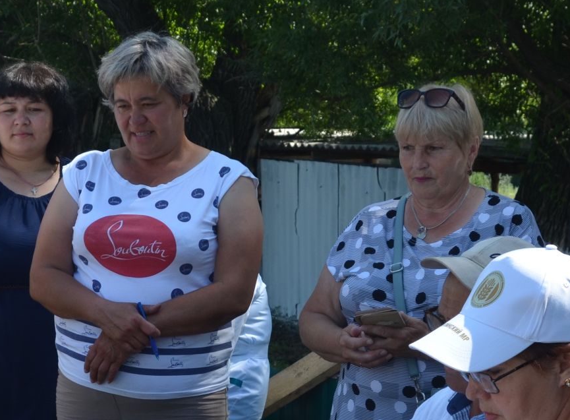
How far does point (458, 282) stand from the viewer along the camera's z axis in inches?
94.5

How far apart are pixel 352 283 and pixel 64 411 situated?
3.06 feet

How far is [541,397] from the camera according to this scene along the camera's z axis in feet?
5.92

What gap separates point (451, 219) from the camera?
10.9ft

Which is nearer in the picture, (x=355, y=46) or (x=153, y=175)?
(x=153, y=175)

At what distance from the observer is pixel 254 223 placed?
3.40 metres

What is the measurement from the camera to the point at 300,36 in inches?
327

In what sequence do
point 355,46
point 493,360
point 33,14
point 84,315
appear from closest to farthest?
point 493,360 → point 84,315 → point 355,46 → point 33,14

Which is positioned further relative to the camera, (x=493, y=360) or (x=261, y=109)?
(x=261, y=109)

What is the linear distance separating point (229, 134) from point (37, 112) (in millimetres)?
8059

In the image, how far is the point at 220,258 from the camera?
3.37 metres

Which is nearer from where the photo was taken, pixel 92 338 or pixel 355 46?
pixel 92 338

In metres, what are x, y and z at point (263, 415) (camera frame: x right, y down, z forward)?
(-0.10, 0.95, 5.26)

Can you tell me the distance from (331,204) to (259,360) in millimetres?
8492

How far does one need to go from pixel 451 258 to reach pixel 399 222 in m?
0.92

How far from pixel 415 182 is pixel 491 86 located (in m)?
6.59

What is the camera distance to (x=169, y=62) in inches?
135

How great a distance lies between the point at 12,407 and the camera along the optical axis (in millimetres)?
3864

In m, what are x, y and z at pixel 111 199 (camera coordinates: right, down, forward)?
(-0.52, -0.03, 3.42)

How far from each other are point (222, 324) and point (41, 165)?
47.7 inches

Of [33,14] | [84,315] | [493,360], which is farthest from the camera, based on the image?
[33,14]

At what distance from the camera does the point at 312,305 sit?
345 centimetres

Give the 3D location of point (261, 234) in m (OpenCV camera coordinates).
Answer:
(-0.07, 0.07, 3.43)
